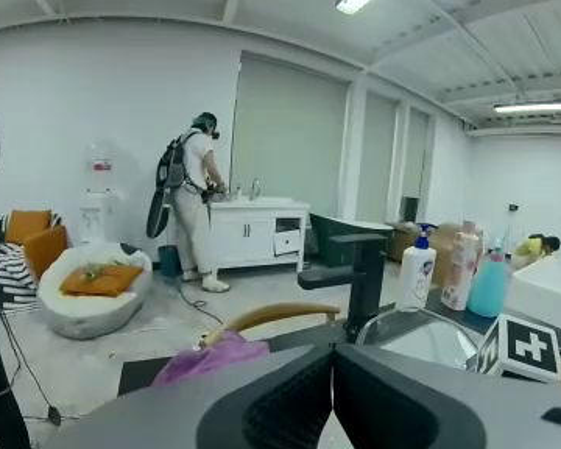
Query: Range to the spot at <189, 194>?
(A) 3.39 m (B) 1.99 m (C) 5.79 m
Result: (B) 1.99 m
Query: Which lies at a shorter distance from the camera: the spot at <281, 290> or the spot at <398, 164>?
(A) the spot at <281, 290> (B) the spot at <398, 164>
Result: (A) the spot at <281, 290>
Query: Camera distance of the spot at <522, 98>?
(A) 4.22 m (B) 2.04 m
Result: (B) 2.04 m
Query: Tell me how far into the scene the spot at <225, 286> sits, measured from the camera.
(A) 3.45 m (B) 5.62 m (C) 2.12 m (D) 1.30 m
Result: (C) 2.12 m
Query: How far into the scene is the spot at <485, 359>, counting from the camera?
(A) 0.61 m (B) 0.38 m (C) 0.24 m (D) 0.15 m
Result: (D) 0.15 m
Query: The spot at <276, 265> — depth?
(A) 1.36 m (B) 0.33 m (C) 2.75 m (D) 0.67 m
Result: (C) 2.75 m
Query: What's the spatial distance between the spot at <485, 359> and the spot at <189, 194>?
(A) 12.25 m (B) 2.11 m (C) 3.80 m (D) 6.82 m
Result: (B) 2.11 m
